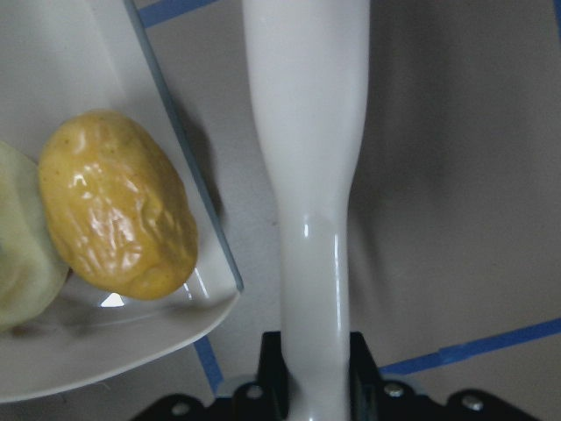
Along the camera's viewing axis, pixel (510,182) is 22 centimeters out.
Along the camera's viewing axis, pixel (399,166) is 22 centimeters out.
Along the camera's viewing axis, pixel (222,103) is 21 centimeters out.
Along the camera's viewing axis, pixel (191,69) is 21 centimeters out.
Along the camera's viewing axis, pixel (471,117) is 21 centimeters out.
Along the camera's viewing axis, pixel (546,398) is 25 centimeters out.
